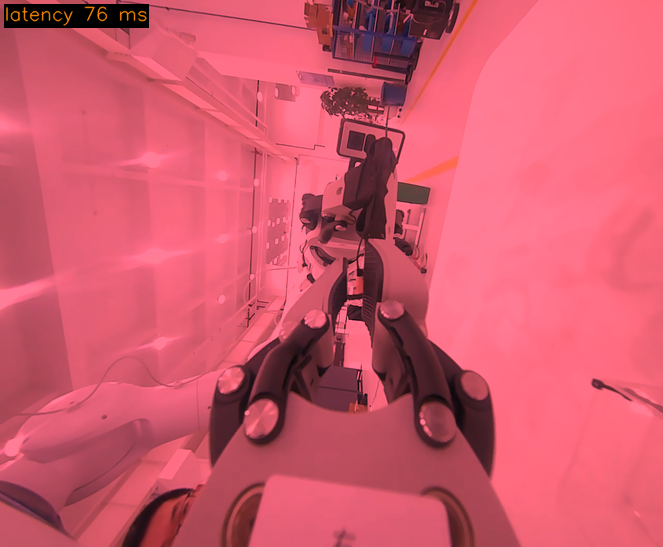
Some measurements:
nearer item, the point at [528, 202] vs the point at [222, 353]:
the point at [528, 202]
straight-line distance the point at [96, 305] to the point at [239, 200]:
350.9 centimeters
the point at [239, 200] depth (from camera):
605.9 centimeters
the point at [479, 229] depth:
35.2 centimeters
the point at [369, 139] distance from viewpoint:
22.9 centimeters
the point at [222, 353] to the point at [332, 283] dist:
704.4 centimeters
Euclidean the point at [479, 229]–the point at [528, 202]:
9.1 centimeters
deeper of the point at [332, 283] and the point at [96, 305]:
the point at [96, 305]
